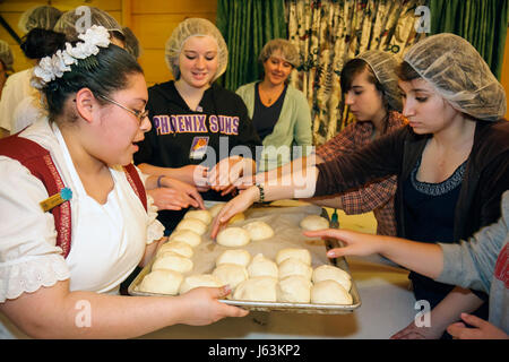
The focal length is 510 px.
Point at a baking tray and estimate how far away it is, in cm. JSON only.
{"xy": [277, 304], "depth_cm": 93.3}
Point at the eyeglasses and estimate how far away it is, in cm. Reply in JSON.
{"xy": [135, 112], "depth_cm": 98.4}
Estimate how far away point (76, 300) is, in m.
0.86
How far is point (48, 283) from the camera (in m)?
0.84
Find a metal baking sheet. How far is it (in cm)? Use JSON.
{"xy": [284, 239], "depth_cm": 130.8}
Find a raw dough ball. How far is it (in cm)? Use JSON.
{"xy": [161, 282], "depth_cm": 104.4}
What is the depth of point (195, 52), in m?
1.60
